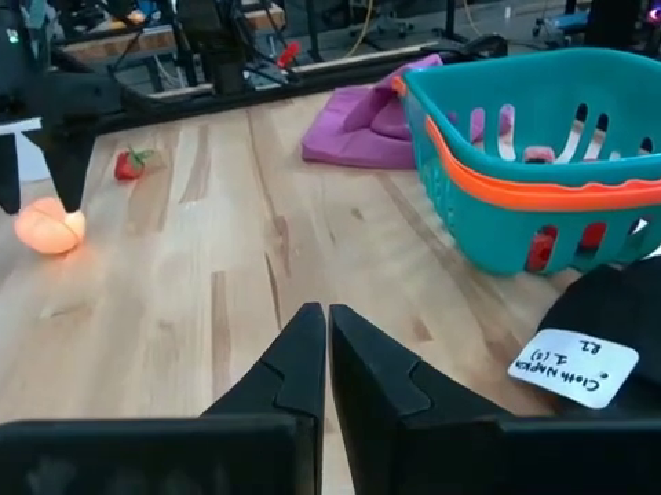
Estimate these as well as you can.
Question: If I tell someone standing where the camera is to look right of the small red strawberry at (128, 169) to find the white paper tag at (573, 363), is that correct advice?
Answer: Yes

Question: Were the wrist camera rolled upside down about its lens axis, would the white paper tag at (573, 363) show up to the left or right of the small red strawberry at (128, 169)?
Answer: Left

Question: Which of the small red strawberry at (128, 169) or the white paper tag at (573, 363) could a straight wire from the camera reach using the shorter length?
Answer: The white paper tag

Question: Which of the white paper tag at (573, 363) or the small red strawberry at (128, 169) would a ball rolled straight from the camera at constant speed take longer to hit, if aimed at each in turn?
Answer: The small red strawberry

